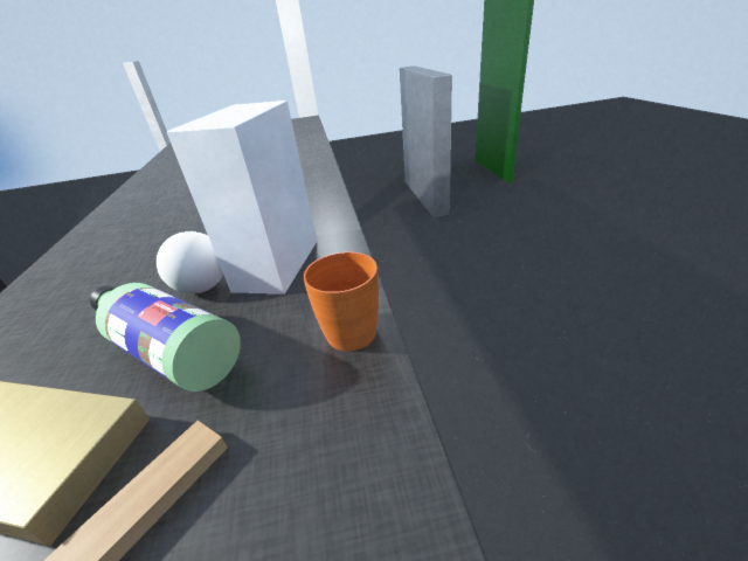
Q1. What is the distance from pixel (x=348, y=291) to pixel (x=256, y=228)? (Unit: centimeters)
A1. 14.9

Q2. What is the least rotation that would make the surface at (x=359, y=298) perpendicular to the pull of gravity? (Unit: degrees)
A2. 88

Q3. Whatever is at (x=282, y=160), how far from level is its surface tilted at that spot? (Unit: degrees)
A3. 90

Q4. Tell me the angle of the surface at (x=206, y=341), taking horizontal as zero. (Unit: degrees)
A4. 90

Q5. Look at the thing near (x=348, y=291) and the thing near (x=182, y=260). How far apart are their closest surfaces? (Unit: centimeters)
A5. 15.2

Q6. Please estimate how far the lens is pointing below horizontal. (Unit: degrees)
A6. 35

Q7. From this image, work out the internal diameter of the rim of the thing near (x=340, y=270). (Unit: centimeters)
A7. 6.3

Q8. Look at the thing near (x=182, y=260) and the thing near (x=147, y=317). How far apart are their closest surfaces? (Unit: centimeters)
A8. 2.2

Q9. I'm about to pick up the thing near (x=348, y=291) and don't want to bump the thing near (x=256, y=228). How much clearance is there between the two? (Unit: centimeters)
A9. 8.0

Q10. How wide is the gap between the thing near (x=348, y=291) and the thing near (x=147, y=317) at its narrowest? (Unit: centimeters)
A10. 7.1

